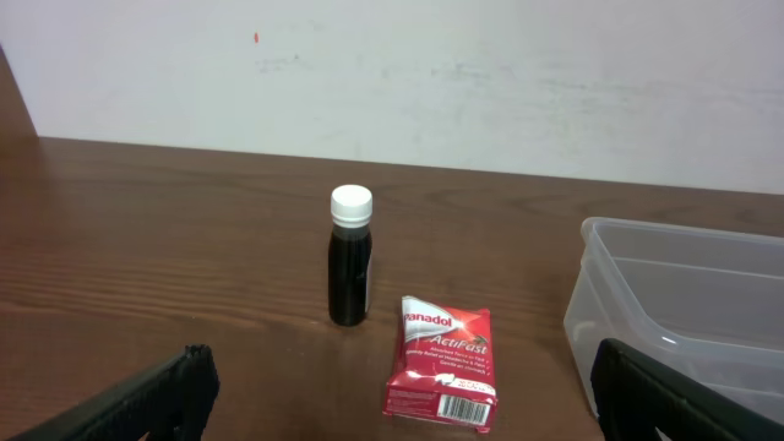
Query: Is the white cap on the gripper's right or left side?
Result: left
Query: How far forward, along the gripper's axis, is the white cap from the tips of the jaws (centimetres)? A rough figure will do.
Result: 19 cm
